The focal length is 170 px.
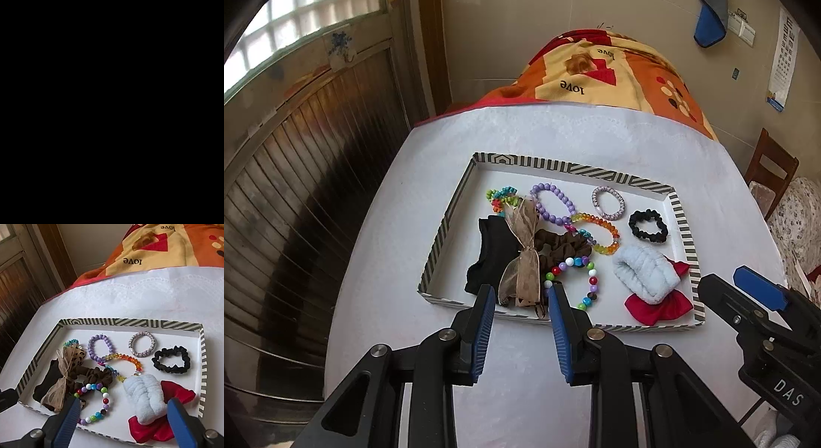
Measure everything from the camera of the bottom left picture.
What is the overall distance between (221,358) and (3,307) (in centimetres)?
65.0

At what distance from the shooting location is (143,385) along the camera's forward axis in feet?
0.723

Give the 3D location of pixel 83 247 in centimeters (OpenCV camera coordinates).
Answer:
(-13.8, -42.9, 73.2)

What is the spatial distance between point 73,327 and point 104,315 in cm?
8.5

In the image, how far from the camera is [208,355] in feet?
0.897

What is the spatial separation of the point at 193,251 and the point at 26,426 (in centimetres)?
60.5

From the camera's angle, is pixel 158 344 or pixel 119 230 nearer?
pixel 158 344

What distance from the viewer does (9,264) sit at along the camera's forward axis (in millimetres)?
501

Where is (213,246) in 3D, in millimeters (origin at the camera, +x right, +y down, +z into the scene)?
(306, -290, 405)

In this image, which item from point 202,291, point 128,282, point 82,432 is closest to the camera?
point 82,432

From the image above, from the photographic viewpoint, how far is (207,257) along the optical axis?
38.5cm

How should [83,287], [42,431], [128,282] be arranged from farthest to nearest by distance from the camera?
[83,287] > [128,282] > [42,431]

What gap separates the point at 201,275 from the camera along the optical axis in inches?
14.27

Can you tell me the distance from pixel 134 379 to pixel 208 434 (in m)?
0.170

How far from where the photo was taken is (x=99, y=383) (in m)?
0.263

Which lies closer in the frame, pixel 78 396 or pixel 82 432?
pixel 82 432

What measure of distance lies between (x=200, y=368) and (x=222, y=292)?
214 mm

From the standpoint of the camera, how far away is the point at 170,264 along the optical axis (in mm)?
402

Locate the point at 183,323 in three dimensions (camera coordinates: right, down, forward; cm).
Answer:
(13.5, -2.5, 30.2)

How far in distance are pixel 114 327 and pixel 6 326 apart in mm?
410

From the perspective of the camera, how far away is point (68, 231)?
68.0 centimetres

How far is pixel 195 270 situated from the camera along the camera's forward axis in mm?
372

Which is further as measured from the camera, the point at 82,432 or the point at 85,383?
the point at 85,383
